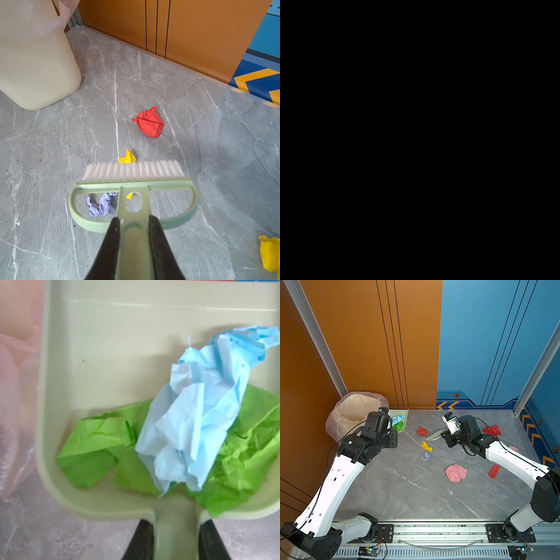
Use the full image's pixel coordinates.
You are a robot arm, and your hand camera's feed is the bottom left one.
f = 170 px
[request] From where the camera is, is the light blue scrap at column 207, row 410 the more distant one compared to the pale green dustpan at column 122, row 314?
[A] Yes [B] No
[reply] B
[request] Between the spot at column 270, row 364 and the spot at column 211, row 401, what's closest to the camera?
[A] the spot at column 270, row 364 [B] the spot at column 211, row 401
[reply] B
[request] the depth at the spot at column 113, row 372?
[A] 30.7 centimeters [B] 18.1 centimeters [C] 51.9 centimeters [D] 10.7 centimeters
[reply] D
